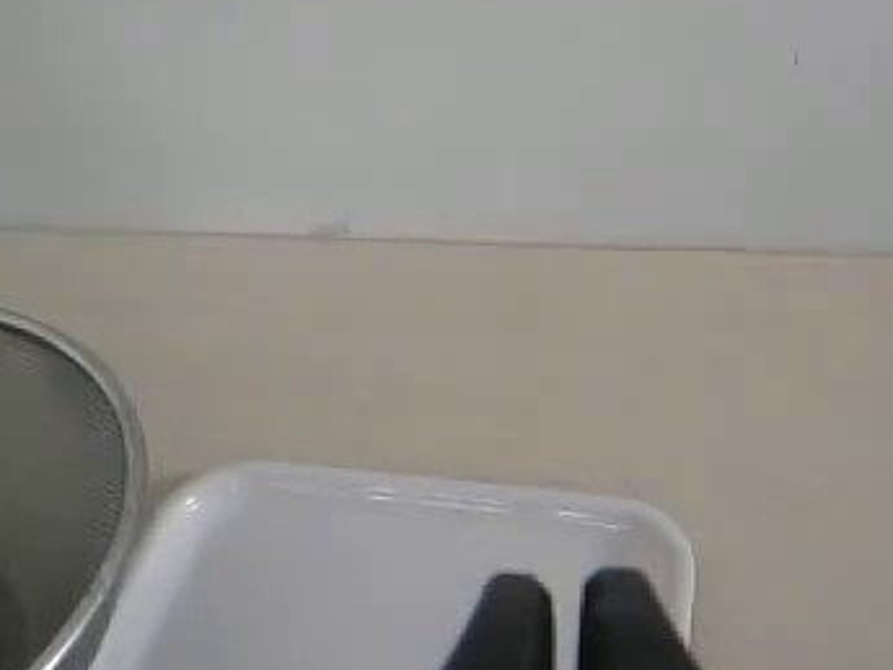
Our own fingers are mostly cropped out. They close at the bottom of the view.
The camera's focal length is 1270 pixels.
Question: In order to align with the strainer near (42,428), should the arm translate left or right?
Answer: left

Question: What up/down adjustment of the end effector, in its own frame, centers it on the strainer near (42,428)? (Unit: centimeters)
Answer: down by 12.4

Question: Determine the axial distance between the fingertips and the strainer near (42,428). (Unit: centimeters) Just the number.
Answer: 31.5

